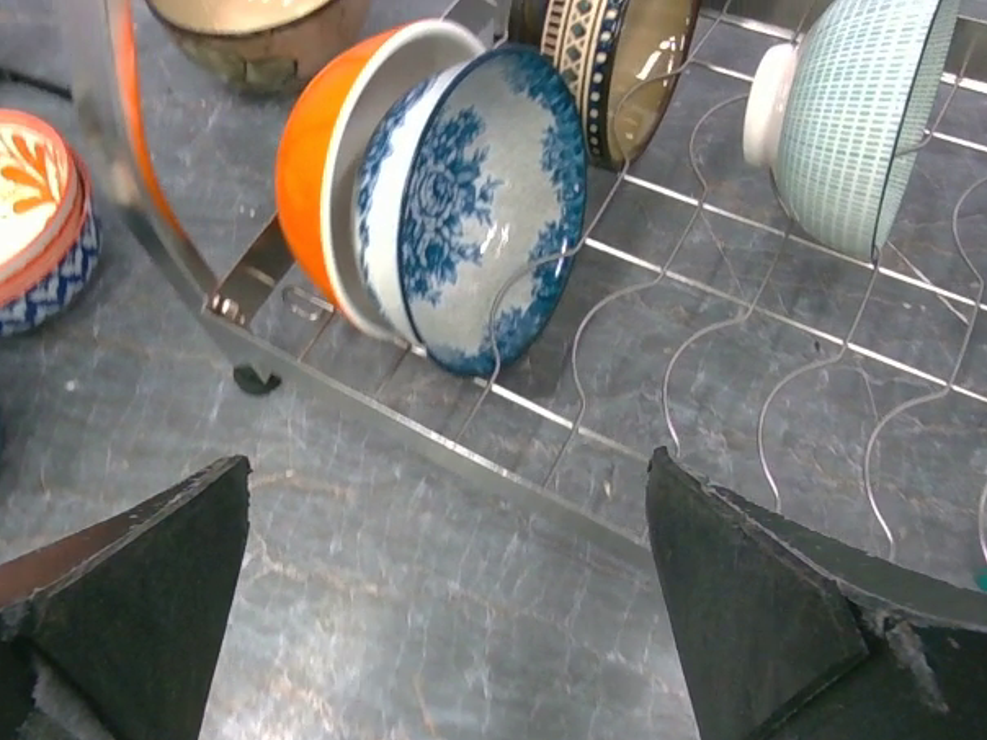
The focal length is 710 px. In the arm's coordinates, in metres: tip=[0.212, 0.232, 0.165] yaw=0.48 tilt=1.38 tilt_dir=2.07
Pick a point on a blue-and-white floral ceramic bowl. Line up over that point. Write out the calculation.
Blue-and-white floral ceramic bowl: at (474, 164)
Spot straight below the gripper: (489, 611)
Gap right in the image ≈ 0.002 m
Gap up in the image ≈ 0.168 m
Image right, in the arm's axes = (cos(yaw), sin(yaw)) = (cos(0.48), sin(0.48)) = (0.887, 0.462)
Image up, in the arm's axes = (-sin(yaw), cos(yaw)) = (-0.462, 0.887)
Move = gap right × image right + gap up × image up = 0.002 × (0.887, 0.462) + 0.168 × (-0.462, 0.887) = (-0.076, 0.150) m
Target = tip + move = (0.212, 0.232) + (-0.076, 0.150) = (0.136, 0.382) m
Length of the move = √((-0.076)² + 0.150²) = 0.168 m
Lined up already (within 0.02 m)? 0.168 ≥ 0.02, so no
